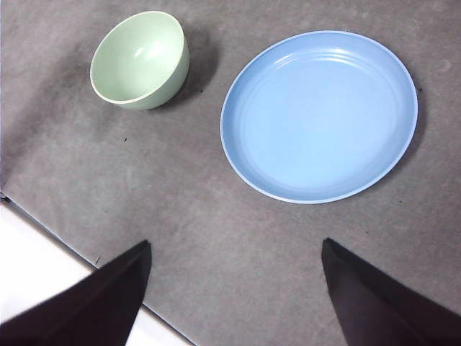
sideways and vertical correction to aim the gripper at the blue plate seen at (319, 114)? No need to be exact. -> Centering the claw on the blue plate means moving it 9 cm right and 0 cm up.
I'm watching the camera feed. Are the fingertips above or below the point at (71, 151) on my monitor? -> In the picture, the fingertips are below the point at (71, 151).
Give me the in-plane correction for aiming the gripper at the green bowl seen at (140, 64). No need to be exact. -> To aim the arm at the green bowl, jog it 14 cm left and 5 cm up.
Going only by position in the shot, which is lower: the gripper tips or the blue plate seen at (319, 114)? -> The gripper tips are lower in the shot.
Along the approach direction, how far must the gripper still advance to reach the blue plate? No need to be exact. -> Looking down the gripper's axis, the fingertips are behind the blue plate by 25 cm.
